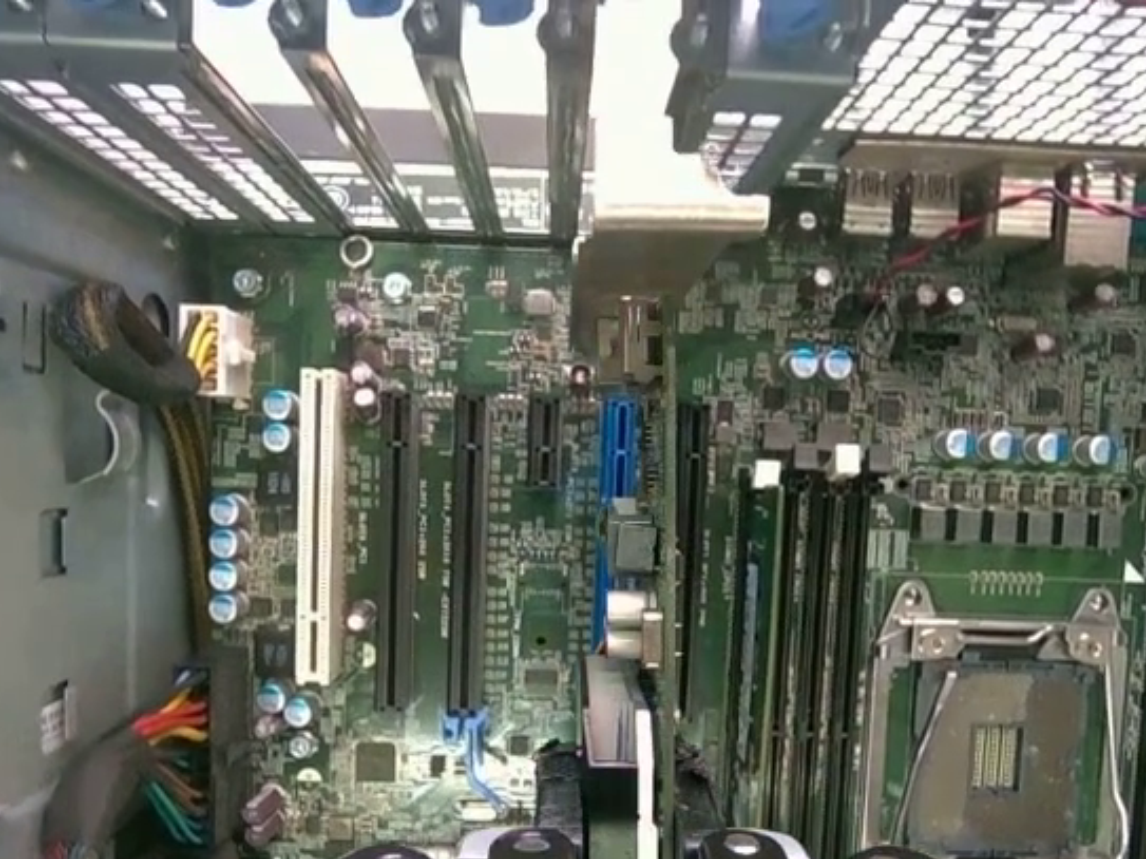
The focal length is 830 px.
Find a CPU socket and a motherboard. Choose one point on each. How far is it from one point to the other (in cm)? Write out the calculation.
CPU socket: pixel (997, 739), depth ≈ 24.4 cm
Motherboard: pixel (532, 613), depth ≈ 24.0 cm
Gap in the image plane ≈ 14.2 cm
Depth gap = 24.4 - 24.0 = 0.4 cm
Straight-line distance = √(gap in the image plane² + depth gap²) = √(14.2² + 0.4²) = 14.2 cm
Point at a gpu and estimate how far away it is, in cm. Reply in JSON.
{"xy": [617, 792], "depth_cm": 12.8}
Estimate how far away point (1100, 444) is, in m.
0.231
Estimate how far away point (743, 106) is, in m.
0.137
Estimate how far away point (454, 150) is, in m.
0.166
